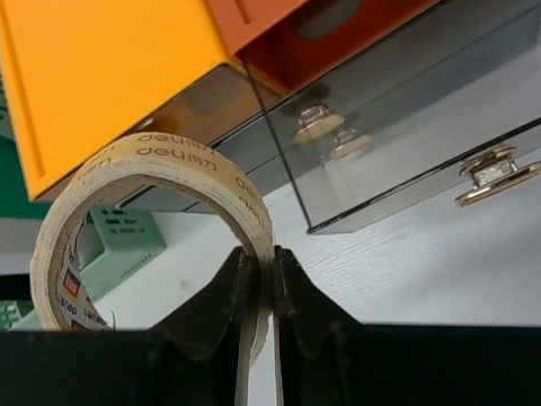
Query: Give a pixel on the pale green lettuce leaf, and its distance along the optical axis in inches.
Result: Pale green lettuce leaf not visible.
Query: Depth of point 92,126 from the viewer?
Result: 10.4 in.
